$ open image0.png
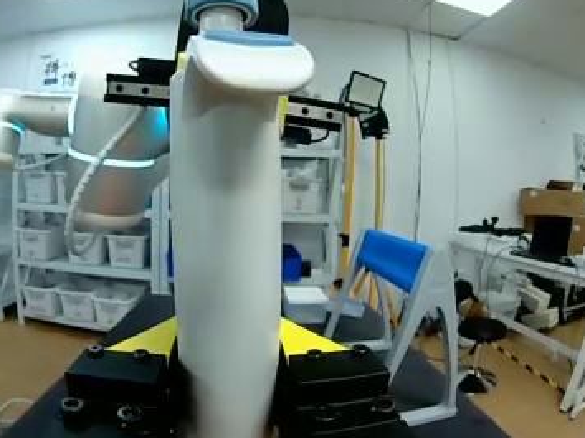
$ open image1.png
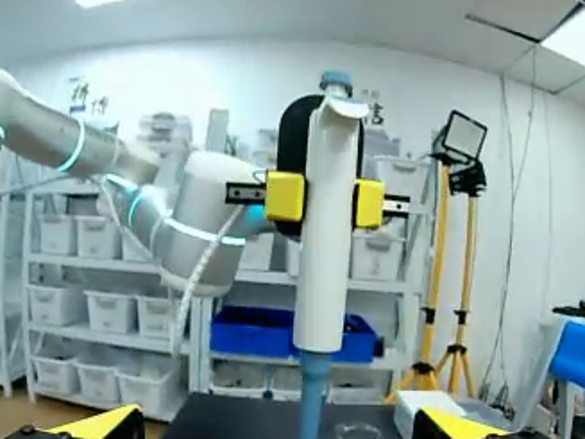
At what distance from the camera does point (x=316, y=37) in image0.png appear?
8.8 feet
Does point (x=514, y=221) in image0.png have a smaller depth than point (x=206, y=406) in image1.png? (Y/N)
N
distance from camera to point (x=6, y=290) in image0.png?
6.8 feet
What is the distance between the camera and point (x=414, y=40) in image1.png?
7.9 feet
